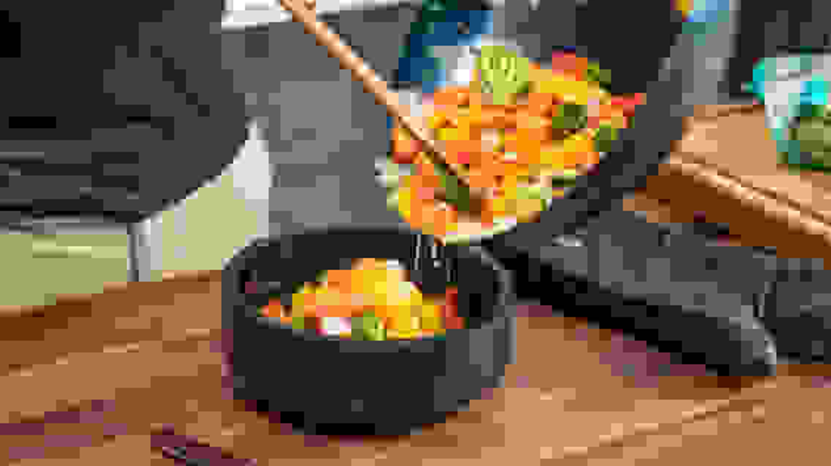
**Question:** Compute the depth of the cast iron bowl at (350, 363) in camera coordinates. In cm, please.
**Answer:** Its depth is about 104.7 cm.

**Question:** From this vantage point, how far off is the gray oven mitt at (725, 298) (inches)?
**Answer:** Close to 46.3 in.

